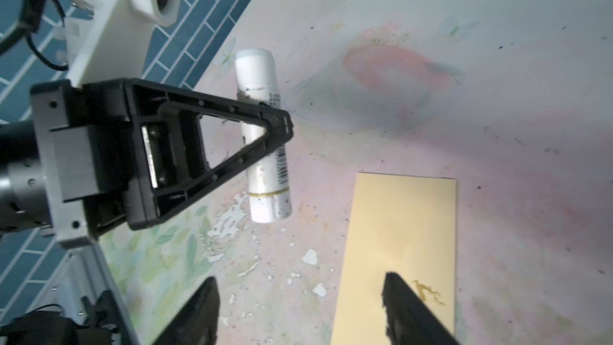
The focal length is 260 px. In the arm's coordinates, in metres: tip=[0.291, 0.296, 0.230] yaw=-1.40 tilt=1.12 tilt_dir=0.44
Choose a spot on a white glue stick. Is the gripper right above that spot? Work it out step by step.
White glue stick: at (266, 176)
Spot straight below the gripper: (405, 308)
Error right in the picture ≈ -0.027 m
Error up in the picture ≈ 0.054 m
Picture right, in the arm's axes = (cos(yaw), sin(yaw)) = (cos(-1.40), sin(-1.40)) = (0.170, -0.985)
Picture up, in the arm's axes = (-sin(yaw), cos(yaw)) = (0.985, 0.170)
Move = error right * picture right + error up * picture up = -0.027 * (0.170, -0.985) + 0.054 * (0.985, 0.170) = (0.049, 0.036) m
New position = tip + move = (0.291, 0.296) + (0.049, 0.036) = (0.340, 0.332) m
Distance to move = sqrt(0.049^2 + 0.036^2) = 0.061 m
Lined up (within 0.02 m)? 0.061 >= 0.02, so no
